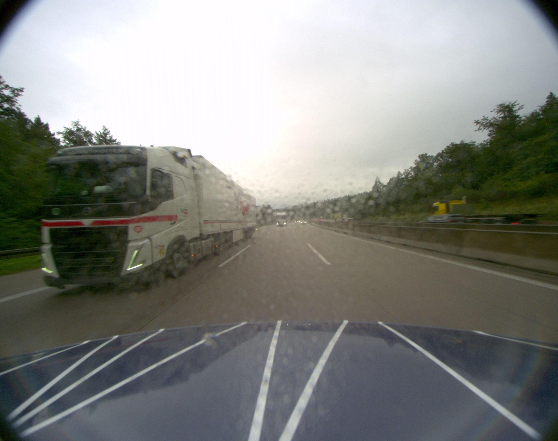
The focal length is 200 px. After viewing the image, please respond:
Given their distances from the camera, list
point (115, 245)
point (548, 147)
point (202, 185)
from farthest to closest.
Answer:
1. point (548, 147)
2. point (202, 185)
3. point (115, 245)

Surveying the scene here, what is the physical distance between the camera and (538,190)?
25.4m

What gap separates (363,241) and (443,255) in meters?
6.19

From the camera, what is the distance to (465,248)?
7.19 meters

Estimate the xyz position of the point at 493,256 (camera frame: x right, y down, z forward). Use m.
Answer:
(6.77, 1.06, 6.20)

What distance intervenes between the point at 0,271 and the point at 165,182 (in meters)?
7.99

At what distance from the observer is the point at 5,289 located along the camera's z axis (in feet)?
17.9

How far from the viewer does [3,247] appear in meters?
9.13

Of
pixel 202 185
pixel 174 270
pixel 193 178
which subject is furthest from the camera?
pixel 202 185

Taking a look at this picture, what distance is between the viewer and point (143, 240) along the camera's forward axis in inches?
172

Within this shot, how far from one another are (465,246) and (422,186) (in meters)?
73.4

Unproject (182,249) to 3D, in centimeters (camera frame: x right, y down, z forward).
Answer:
(-305, 82, 612)

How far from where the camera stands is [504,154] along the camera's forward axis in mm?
49514

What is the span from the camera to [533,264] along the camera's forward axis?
17.2 ft

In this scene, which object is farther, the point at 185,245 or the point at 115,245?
the point at 185,245

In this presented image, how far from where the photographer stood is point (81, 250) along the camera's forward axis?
14.6 feet

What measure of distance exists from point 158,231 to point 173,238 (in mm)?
629

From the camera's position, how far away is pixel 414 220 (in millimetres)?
44530

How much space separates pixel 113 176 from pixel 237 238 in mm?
8038

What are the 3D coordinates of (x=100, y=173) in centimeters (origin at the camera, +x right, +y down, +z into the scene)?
(-419, -114, 456)

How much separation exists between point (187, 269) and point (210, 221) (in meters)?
2.37

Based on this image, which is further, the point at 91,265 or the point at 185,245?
the point at 185,245

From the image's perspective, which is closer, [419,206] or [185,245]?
[185,245]
